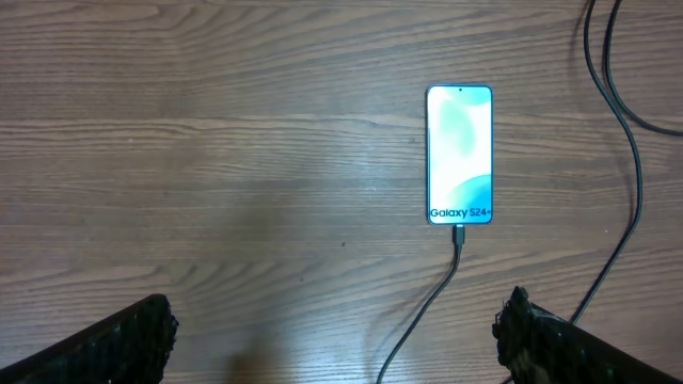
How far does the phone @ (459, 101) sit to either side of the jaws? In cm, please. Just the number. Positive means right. 13.2
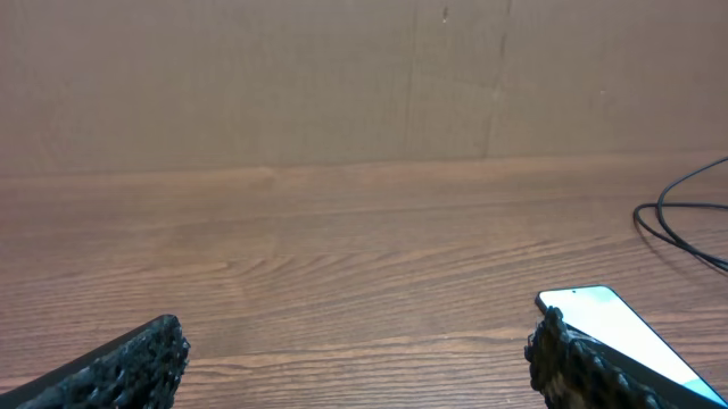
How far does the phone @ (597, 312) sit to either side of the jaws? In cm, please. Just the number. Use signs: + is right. 20.5
